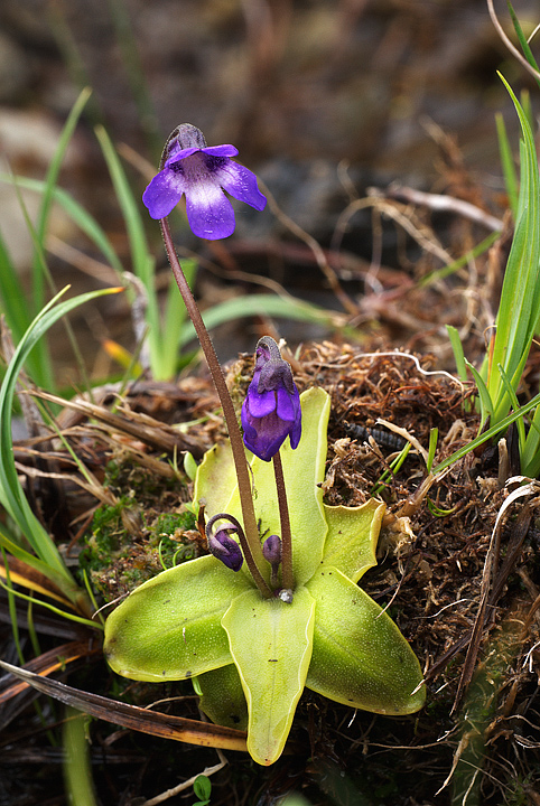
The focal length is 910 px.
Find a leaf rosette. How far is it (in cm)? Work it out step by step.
Location: (273, 630)
Edges: (223, 724), (327, 395)
Apparent size = √((327 − 223)² + (724 − 395)²) = 345 px
True size ≈ 6.2 cm
Depth = focal length × true size / apparent size = 910 × 6.2 / 345 = 16.4 cm
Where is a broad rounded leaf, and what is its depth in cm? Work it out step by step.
Location: (271, 664)
Edges: (269, 762), (271, 599)
Apparent size = √((271 − 269)² + (762 − 599)²) = 163 px
True size ≈ 2.8 cm
Depth = focal length × true size / apparent size = 910 × 2.8 / 163 = 15.6 cm
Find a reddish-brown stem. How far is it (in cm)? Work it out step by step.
Location: (230, 420)
Edges: (166, 218), (270, 594)
Apparent size = √((270 − 166)² + (594 − 218)²) = 390 px
True size ≈ 6.6 cm
Depth = focal length × true size / apparent size = 910 × 6.6 / 390 = 15.4 cm
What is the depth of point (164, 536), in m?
0.184
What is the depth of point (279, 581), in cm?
17.0
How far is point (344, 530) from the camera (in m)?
0.172
